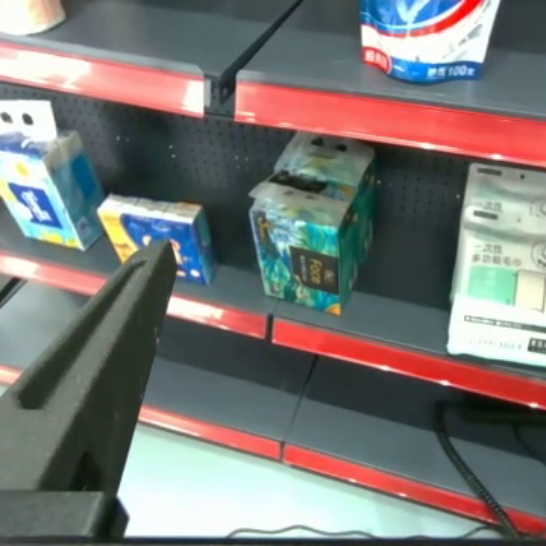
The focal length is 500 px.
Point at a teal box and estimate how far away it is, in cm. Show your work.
Location: (41, 172)
Endpoints: (22, 134), (85, 250)
Size in the image = √((85 - 22)² + (250 - 134)²) = 132 px
Actual size ≈ 20.2 cm
Depth = focal length × actual size / size in the image = 500 × 20.2 / 132 = 76.5 cm
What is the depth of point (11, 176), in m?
0.78
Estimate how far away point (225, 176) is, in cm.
96.0
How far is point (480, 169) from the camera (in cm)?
81.6
